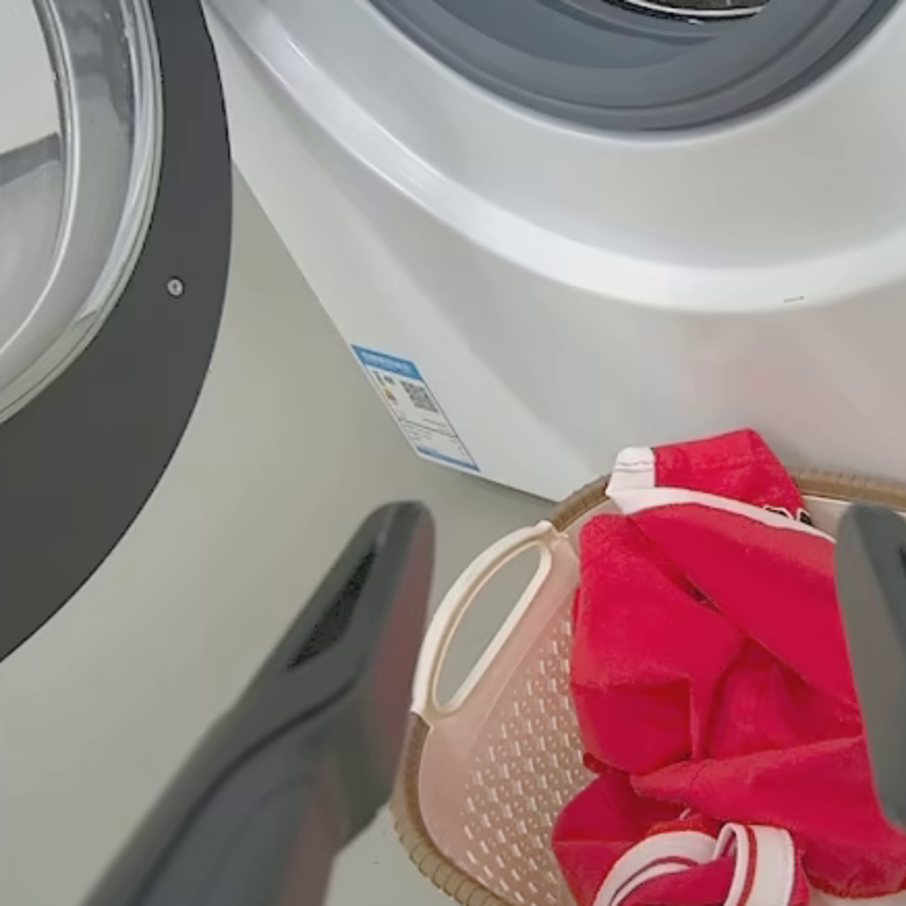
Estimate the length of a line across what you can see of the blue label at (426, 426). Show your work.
True size ≈ 10.7 cm
Opposite edges: (379, 350), (453, 468)
Size in pixels = √((453 − 379)² + (468 − 350)²) = 139 px
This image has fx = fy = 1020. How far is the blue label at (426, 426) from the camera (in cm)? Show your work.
Distance = focal length × true size ÷ size in pixels = 1020 × 10.7 ÷ 139 = 78.5 cm
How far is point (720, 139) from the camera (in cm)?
42.1
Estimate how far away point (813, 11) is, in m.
0.35
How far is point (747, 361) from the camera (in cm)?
47.8
